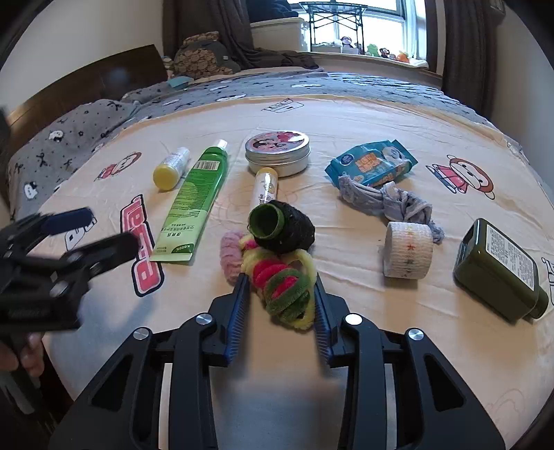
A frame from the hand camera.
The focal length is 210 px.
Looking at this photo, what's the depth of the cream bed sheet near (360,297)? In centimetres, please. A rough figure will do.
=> 11 centimetres
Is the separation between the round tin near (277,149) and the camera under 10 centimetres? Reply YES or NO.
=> NO
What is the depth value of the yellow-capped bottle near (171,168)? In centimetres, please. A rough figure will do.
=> 21 centimetres
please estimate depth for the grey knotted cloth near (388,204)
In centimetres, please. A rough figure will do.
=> 14 centimetres
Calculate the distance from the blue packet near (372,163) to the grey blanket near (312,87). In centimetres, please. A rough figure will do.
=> 48 centimetres
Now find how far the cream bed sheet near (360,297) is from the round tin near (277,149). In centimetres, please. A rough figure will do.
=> 15 centimetres
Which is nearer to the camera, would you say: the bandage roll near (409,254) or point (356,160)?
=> the bandage roll near (409,254)
